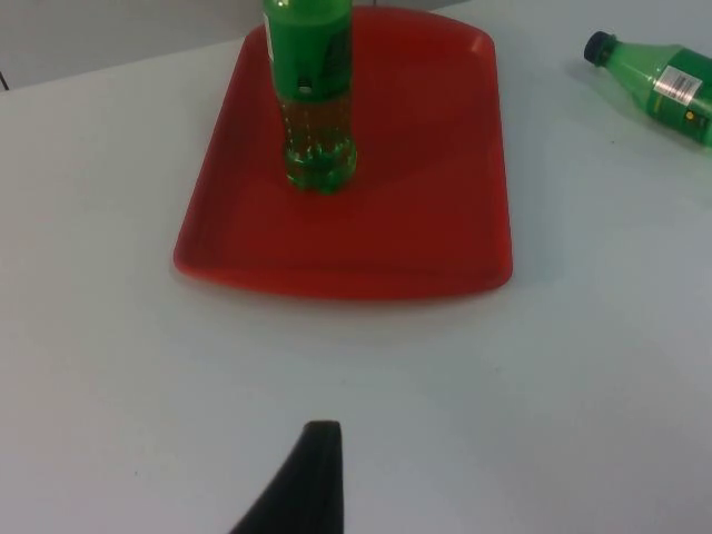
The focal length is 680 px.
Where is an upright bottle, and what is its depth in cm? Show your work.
Location: (314, 99)
Edge pixels: (278, 97), (351, 95)
Apparent size = √((351 − 278)² + (97 − 95)²) = 73 px
Actual size ≈ 5.5 cm
Distance from the camera = focal length × actual size / apparent size = 680 × 5.5 / 73 = 51.2 cm
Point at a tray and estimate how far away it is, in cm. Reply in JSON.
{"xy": [445, 168], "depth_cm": 59.2}
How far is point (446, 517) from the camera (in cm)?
39.8
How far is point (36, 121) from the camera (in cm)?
64.4
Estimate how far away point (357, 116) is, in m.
0.641
